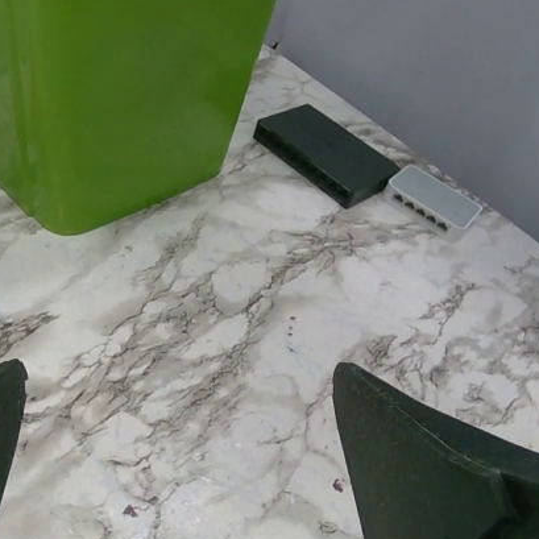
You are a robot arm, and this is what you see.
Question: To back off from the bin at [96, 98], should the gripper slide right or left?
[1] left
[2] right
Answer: [2]

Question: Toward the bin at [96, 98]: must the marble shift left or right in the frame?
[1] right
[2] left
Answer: [2]

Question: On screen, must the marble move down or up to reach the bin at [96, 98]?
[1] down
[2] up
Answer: [2]

